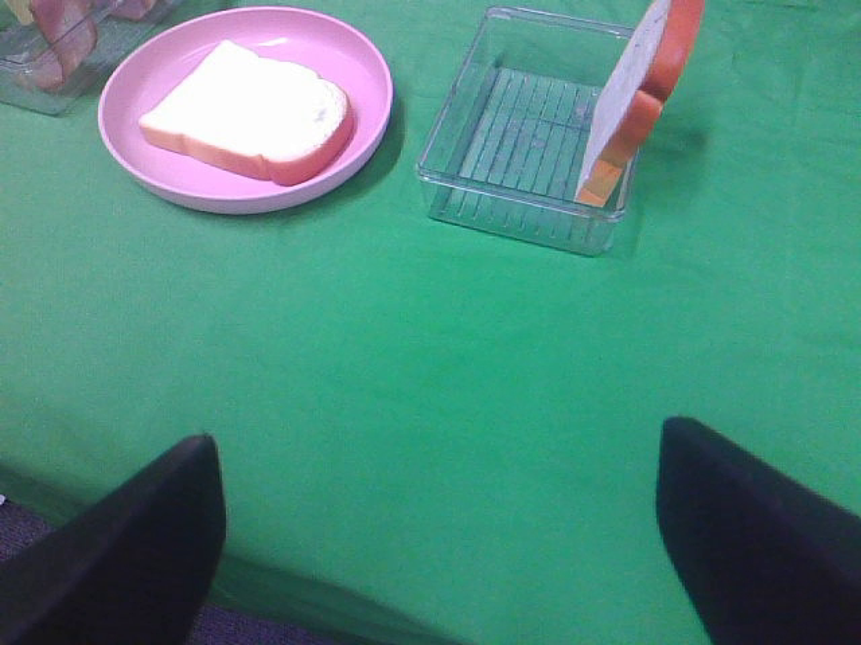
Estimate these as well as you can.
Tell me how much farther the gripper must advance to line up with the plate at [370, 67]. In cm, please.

about 43.5 centimetres

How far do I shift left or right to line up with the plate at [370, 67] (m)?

left 0.036 metres

